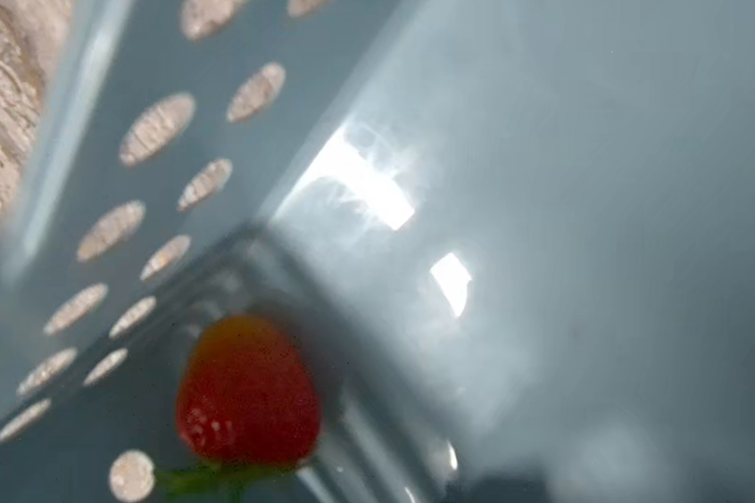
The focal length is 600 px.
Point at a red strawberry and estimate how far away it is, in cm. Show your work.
Position in the image: (249, 395)
Opposite edges: (182, 495), (295, 340)
Size in the image = √((295 - 182)² + (495 - 340)²) = 192 px
Real size ≈ 3.3 cm
Depth = focal length · real size / size in the image = 600 · 3.3 / 192 = 10.3 cm
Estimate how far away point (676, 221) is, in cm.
6.9
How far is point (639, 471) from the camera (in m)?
0.081
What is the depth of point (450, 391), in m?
0.094
